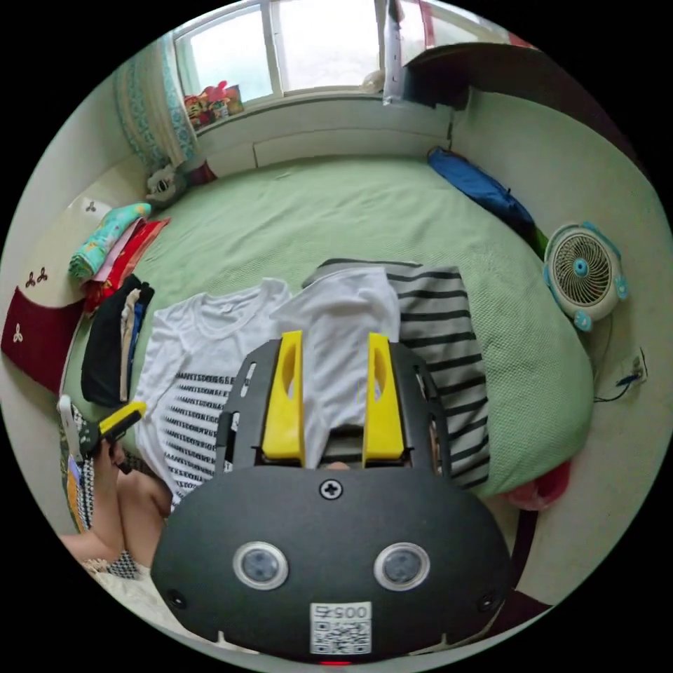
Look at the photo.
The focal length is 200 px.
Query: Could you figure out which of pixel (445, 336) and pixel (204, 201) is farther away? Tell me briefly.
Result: Looks like pixel (204, 201).
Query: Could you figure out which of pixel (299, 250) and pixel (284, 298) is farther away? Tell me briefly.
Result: Looks like pixel (299, 250).
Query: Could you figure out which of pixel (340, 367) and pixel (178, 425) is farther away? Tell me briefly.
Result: Looks like pixel (178, 425).
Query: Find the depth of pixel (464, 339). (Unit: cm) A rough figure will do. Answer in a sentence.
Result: It's roughly 26 cm from the lens.
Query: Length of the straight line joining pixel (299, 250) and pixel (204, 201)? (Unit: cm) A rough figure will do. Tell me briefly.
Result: Best guess: 95 cm.
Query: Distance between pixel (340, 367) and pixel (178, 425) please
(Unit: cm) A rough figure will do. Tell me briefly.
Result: Around 37 cm, point to point.
